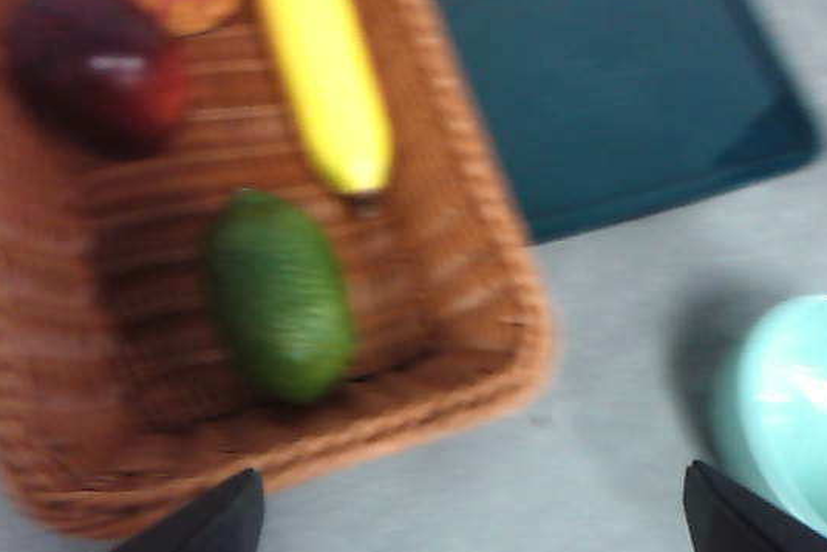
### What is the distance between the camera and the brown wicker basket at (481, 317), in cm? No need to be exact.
roughly 30 cm

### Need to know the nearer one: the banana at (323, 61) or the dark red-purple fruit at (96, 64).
the dark red-purple fruit

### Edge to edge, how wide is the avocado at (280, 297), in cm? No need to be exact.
roughly 5 cm

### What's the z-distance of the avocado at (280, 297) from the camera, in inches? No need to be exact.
roughly 10 in

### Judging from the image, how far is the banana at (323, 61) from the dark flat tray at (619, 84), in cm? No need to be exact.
roughly 18 cm

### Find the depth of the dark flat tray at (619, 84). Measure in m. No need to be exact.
roughly 0.40 m

